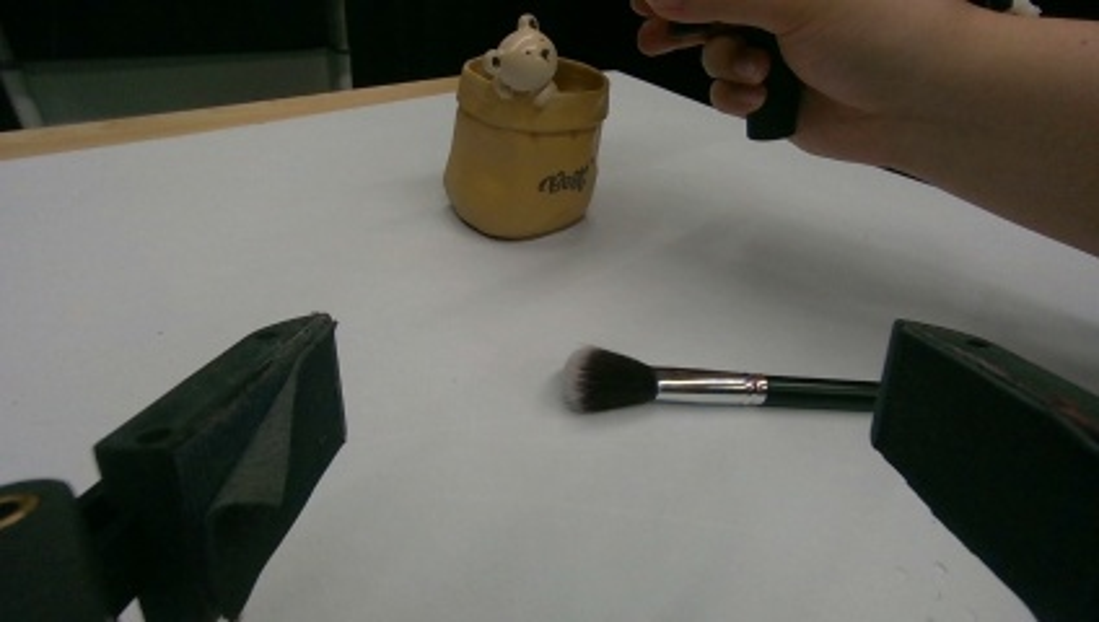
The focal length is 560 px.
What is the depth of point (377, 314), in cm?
24.1
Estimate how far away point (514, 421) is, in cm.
20.4
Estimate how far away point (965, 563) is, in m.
0.181
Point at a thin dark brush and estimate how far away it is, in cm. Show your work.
Pixel: (607, 379)
Opposite edges: (563, 379), (654, 379)
Apparent size = 654 - 563 = 91 px
Real size ≈ 3.5 cm
Distance from the camera = focal length · real size / apparent size = 560 · 3.5 / 91 = 21.5 cm
